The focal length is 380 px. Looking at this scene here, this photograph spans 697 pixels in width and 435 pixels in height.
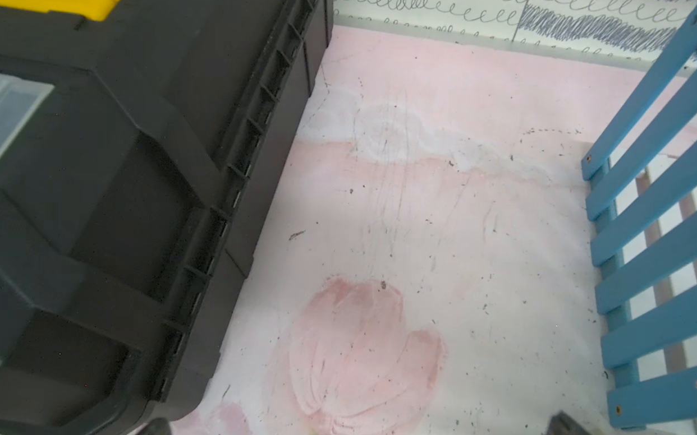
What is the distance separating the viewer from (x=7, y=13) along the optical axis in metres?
0.17

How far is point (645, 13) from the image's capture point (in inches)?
14.94

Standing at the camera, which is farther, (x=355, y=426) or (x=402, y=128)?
(x=402, y=128)

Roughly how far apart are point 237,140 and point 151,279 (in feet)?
0.28

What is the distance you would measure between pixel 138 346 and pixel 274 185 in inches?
6.97

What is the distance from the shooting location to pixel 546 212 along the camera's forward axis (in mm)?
317

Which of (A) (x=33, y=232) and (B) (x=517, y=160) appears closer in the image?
(A) (x=33, y=232)

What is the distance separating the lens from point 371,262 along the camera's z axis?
30.3cm

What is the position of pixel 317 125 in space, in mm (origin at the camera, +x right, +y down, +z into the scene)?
(-30, -84, 370)

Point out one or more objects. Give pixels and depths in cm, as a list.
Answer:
- toolbox (63, 129): 13.9 cm

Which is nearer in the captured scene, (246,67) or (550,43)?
(246,67)

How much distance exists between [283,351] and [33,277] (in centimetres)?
17.5

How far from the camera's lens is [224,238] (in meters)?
0.20

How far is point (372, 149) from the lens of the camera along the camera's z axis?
0.35 meters

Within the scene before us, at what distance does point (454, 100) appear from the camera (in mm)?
381

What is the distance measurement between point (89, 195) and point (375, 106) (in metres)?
0.29

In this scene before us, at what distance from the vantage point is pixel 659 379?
0.20m

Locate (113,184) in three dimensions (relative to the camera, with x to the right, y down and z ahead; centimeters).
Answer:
(-8.9, -1.2, 14.6)
